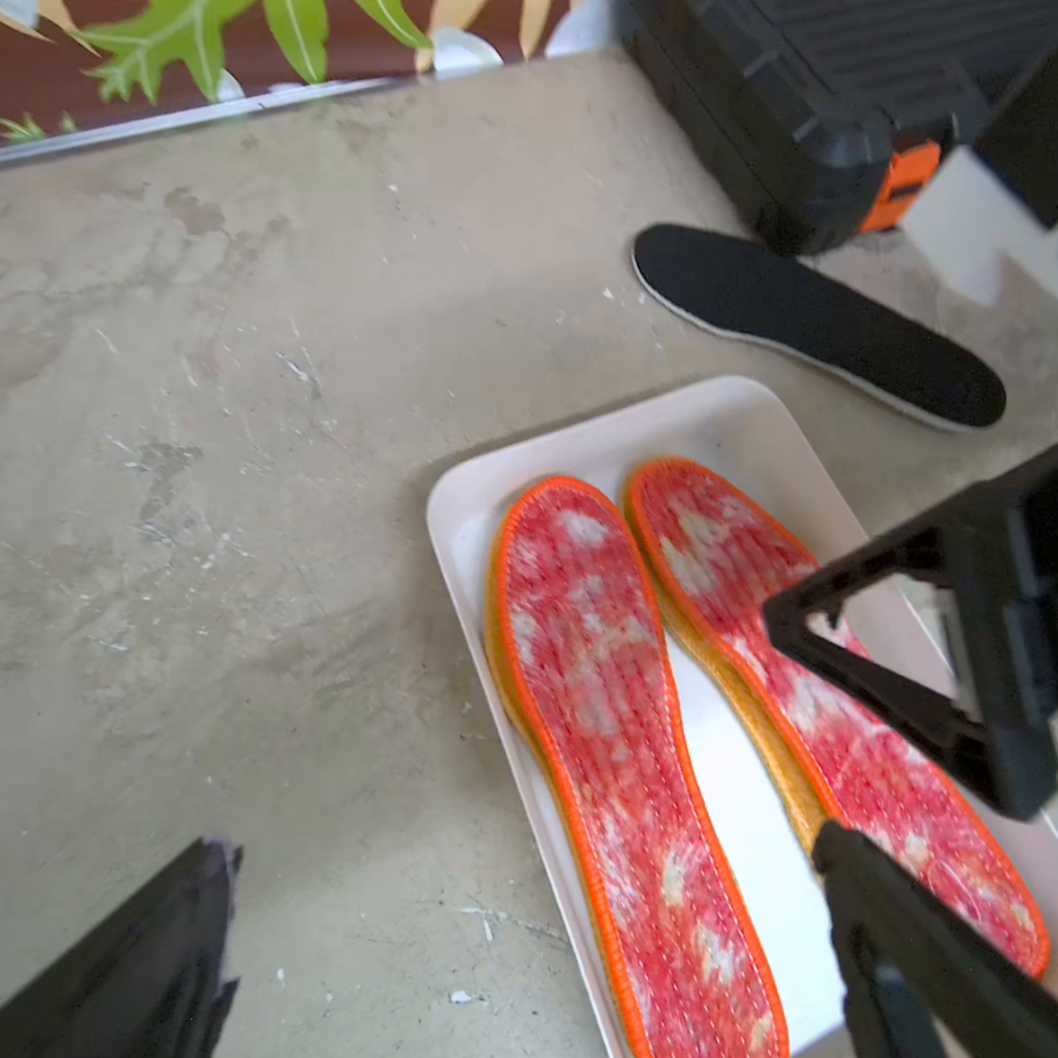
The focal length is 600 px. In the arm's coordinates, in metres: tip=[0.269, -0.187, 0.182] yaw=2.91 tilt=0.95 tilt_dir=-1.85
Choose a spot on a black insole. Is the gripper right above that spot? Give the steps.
Black insole: pixel (816, 321)
Where the gripper would land: (509, 867)
Error right in the image ≈ 0.185 m
Error up in the image ≈ 0.283 m
Image right, in the arm's axes = (cos(yaw), sin(yaw)) = (cos(2.91), sin(2.91)) = (-0.973, 0.230)
Image up, in the arm's axes = (-sin(yaw), cos(yaw)) = (-0.230, -0.973)
Move = error right * image right + error up * image up = 0.185 * (-0.973, 0.230) + 0.283 * (-0.230, -0.973) = (-0.245, -0.233) m
Goal = tip + move = (0.269, -0.187) + (-0.245, -0.233) = (0.024, -0.420) m
Distance to move = sqrt((-0.245)^2 + (-0.233)^2) = 0.338 m
Lined up (within 0.02 m)? 0.338 >= 0.02, so no
